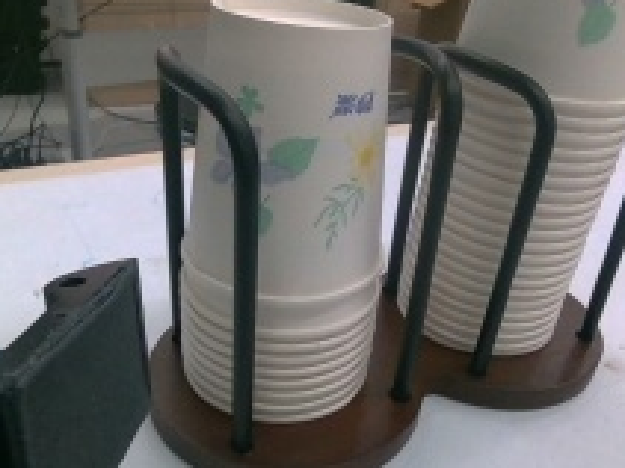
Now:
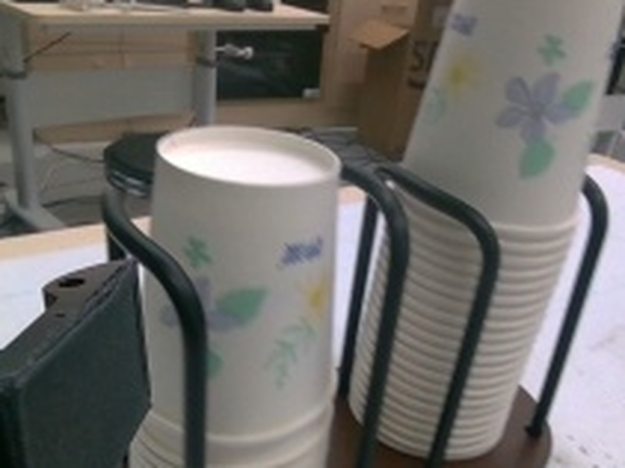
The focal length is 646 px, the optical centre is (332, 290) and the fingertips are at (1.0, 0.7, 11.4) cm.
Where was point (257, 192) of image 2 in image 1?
[308, 33]
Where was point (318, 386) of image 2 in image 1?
[367, 256]
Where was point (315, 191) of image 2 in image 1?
[366, 39]
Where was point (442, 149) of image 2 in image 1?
[497, 22]
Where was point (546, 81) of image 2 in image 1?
out of view
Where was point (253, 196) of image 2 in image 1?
[304, 39]
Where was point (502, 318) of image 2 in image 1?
[555, 201]
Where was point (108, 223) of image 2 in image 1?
[162, 69]
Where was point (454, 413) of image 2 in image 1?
[503, 304]
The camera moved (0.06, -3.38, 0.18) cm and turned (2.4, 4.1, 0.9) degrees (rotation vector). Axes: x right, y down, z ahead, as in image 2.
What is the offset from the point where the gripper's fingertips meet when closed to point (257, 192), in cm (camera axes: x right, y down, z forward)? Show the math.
Same point in image 1: (308, 33)
Lens distortion: small
Corrected for the turn = (308, 33) rotated by (-2.4, -4.1, -0.9) degrees = (258, 63)
Disparity in y = 63 - 192 = -129 px
Pixels from centre = 63 - 290 = -227 px
Depth = (focal length * move down - pixels from centre * move ahead) / disparity = (646 * (-3.38) - (-227) * 0.18) / (-129) = (-2183.48 - (-40.86)) / (-129) = -2142.62 / (-129) = 16.6 cm
Right of the camera = (x - centre x) * depth / focal length = (257 - 332) * 16.6 / 646 = -1.9 cm
Down from the camera = (y - centre y) * depth / focal length = (192 - 290) * 16.6 / 646 = -2.5 cm
From the fingertips = (right, down, depth) - fingertips = (-1.9, -2.5, 16.6) - (1.0, 0.7, 11.4) = (-2.9, -3.2, 5.2) cm
Between the fingers? no
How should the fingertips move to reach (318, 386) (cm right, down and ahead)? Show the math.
Same point in image 1: (367, 256)
Lens distortion: small
Corrected for the turn = (367, 256) rotated by (-2.4, -4.1, -0.9) degrees = (320, 283)
Disparity in y = 283 - 386 = -103 px
Pixels from centre = 283 - 290 = -7 px
Depth = (focal length * move down - pixels from centre * move ahead) / disparity = (646 * (-3.38) - (-7) * 0.18) / (-103) = (-2183.48 - (-1.26)) / (-103) = -2182.22 / (-103) = 21.2 cm
Right of the camera = (x - centre x) * depth / focal length = (318 - 332) * 21.2 / 646 = -0.5 cm
Down from the camera = (y - centre y) * depth / focal length = (386 - 290) * 21.2 / 646 = 3.2 cm
From the fingertips = (right, down, depth) - fingertips = (-0.5, 3.2, 21.2) - (1.0, 0.7, 11.4) = (-1.5, 2.5, 9.8) cm
Between the fingers? no
